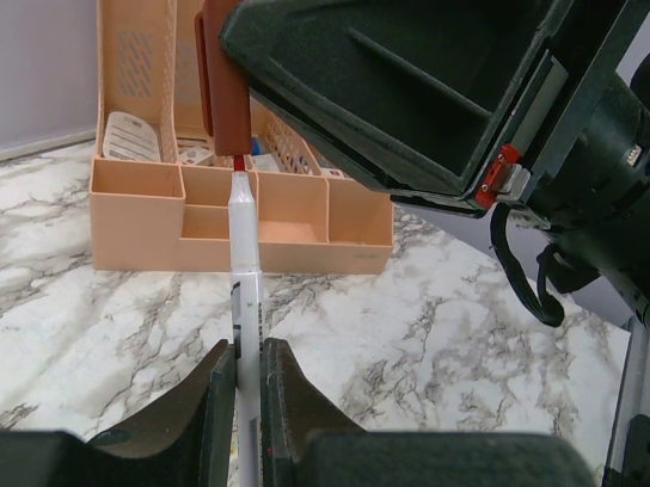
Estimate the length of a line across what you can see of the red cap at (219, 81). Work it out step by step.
Physical size ≈ 1.4 cm
Endpoints: (200, 83), (248, 80)
Size in the image = √((248 − 200)² + (83 − 80)²) = 48 px
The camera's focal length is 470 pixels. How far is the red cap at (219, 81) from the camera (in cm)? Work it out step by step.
Distance = focal length × physical size / size in the image = 470 × 1.4 / 48 = 13.7 cm
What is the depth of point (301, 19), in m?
0.123
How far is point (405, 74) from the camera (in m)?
0.134
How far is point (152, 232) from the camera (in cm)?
44.5
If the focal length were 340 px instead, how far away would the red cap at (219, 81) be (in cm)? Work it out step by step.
Distance = focal length × physical size / size in the image = 340 × 1.4 / 48 = 9.9 cm
